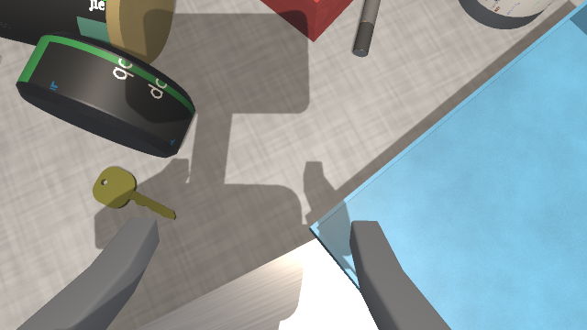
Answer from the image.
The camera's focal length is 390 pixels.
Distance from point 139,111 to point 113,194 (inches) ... 3.3 inches
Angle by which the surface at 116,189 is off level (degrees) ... 0 degrees
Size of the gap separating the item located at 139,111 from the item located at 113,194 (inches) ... 0.6 inches
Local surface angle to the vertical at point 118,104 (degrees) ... 56 degrees
